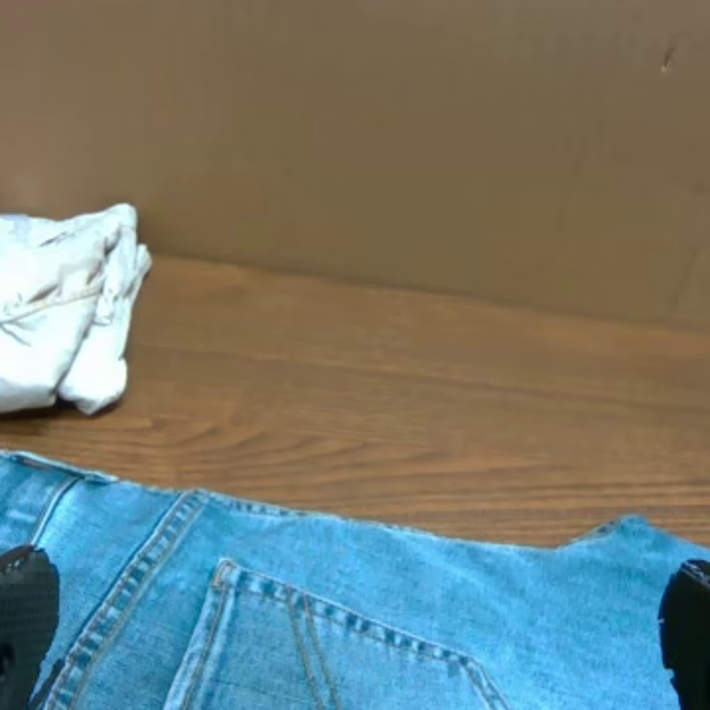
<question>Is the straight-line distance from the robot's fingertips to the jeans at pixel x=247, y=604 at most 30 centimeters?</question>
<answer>yes</answer>
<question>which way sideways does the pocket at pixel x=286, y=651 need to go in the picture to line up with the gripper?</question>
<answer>right</answer>
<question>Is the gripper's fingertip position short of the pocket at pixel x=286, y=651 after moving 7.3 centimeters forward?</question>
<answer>yes</answer>
